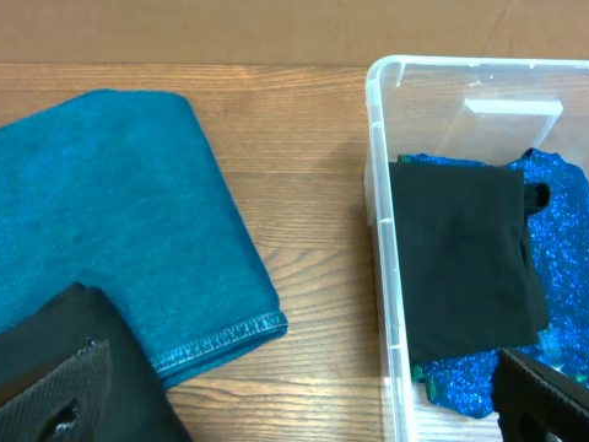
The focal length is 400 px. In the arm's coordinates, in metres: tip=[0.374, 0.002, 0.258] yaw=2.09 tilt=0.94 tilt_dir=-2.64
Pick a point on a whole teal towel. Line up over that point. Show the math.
Whole teal towel: pixel (102, 233)
Spot straight below the gripper: (290, 412)
Error right in the picture: about -0.164 m
Error up in the picture: about 0.136 m
Picture right, in the arm's axes = (cos(yaw), sin(yaw)) = (cos(2.09), sin(2.09)) = (-0.496, 0.868)
Picture up, in the arm's axes = (-sin(yaw), cos(yaw)) = (-0.868, -0.496)
Move = error right * picture right + error up * picture up = -0.164 * (-0.496, 0.868) + 0.136 * (-0.868, -0.496) = (-0.037, -0.210) m
Goal = tip + move = (0.374, 0.002) + (-0.037, -0.210) = (0.337, -0.208) m
Distance to move = sqrt((-0.037)^2 + (-0.210)^2) = 0.213 m
Lined up before moving (within 0.02 m)? 0.213 >= 0.02, so no
